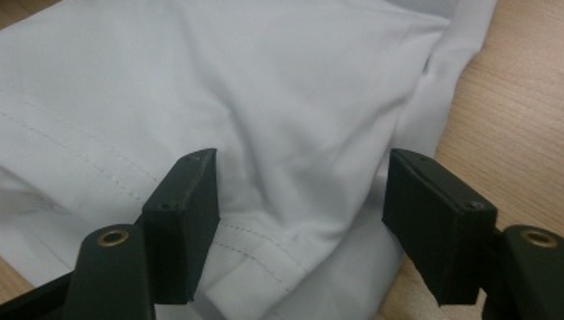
The camera sees the cloth @ (257, 84) at a depth of 11.5 centimeters.
Along the camera's viewing axis, the point at (317, 308) is 8.2 centimeters out.
From where the picture was taken, the point at (291, 71) is about 11.9 centimeters away.
